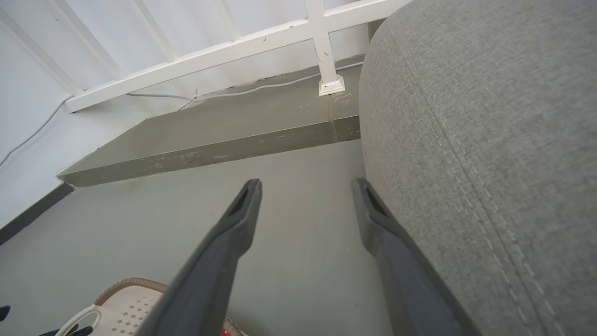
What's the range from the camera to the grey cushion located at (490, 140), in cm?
~10cm
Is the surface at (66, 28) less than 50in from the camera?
Yep
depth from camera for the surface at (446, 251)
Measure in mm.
~101mm
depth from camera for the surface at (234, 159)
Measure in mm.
~656mm
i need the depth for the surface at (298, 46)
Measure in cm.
~77cm
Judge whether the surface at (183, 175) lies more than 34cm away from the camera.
Yep
